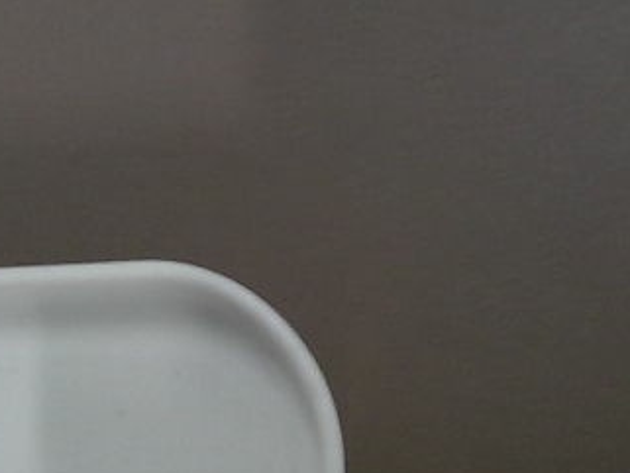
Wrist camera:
The depth at the spot at pixel (511, 101) is 212 millimetres.
As for the spot at pixel (57, 52) and the spot at pixel (493, 307), the farther away is the spot at pixel (57, 52).
In this image, the depth of the spot at pixel (413, 246) is roughly 216 millimetres.
The distance from the spot at pixel (150, 232) to the spot at pixel (46, 26) is 64 millimetres.
By my estimate, the spot at pixel (150, 232) is 233 millimetres from the camera.
